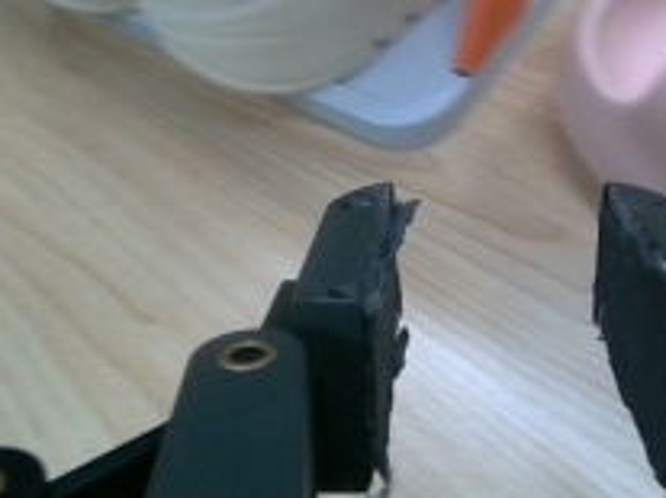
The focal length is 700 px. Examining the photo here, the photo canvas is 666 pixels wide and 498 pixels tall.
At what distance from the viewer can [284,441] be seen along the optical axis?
0.201 feet

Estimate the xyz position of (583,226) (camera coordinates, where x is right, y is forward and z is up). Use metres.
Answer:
(0.075, 0.201, 0.007)

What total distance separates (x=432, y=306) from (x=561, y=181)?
0.188ft

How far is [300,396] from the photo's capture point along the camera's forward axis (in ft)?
0.22

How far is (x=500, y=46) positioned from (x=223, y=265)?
11.8 centimetres

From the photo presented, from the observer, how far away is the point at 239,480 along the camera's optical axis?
0.190 ft

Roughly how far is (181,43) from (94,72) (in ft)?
0.29

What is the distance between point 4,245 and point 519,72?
0.628ft

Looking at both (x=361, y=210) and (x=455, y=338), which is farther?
(x=455, y=338)

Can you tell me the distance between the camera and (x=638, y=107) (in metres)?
0.17

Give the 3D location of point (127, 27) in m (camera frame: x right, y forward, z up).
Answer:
(-0.086, 0.309, 0.095)

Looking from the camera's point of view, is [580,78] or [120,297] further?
[120,297]

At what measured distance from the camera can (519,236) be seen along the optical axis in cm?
20.6

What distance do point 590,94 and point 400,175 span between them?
0.07 metres

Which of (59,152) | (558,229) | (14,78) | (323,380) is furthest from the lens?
(14,78)

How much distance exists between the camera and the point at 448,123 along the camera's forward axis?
22.9 cm

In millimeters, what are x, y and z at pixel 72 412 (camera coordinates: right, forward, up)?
(-74, 221, -47)

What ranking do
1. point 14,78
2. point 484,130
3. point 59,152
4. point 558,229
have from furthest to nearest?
point 14,78
point 59,152
point 484,130
point 558,229

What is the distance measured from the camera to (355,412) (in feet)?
0.26

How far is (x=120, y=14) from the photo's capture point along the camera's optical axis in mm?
301

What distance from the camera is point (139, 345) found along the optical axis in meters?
0.23

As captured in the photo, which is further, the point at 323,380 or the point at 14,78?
the point at 14,78

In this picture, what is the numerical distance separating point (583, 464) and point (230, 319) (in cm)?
11.1
